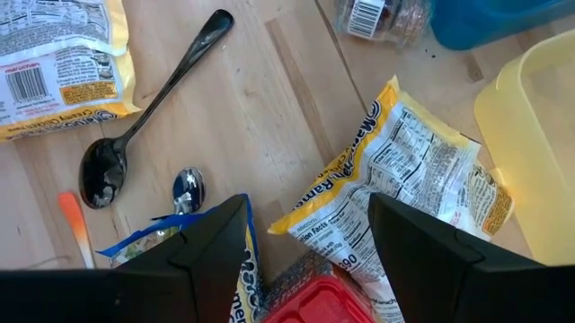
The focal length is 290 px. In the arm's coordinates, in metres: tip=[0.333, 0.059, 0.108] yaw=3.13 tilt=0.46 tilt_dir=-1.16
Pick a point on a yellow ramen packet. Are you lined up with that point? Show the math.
Yellow ramen packet: pixel (413, 187)
Spot straight below the gripper: (328, 195)
Offset right in the picture: about 0.049 m
Offset up in the picture: about 0.007 m
Picture right, in the arm's axes = (cos(yaw), sin(yaw)) = (cos(3.13), sin(3.13)) = (-1.000, 0.012)
Picture up, in the arm's axes = (-sin(yaw), cos(yaw)) = (-0.012, -1.000)
Move = offset right * picture right + offset up * picture up = 0.049 * (-1.000, 0.012) + 0.007 * (-0.012, -1.000) = (-0.049, -0.006) m
Goal = tip + move = (0.333, 0.059) + (-0.049, -0.006) = (0.284, 0.053) m
Distance to move = sqrt((-0.049)^2 + (-0.006)^2) = 0.049 m
Lined up (within 0.02 m)? 0.049 >= 0.02, so no
